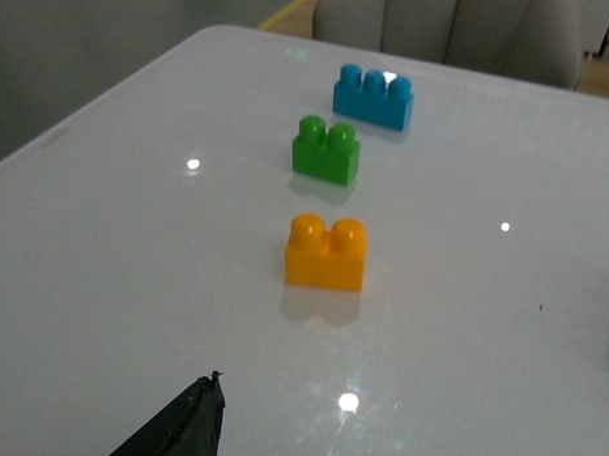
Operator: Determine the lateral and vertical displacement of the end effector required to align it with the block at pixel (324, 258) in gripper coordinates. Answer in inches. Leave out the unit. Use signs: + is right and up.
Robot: (-1.8, -5.3)
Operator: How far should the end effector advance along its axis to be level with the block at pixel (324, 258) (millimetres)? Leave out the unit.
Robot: 276
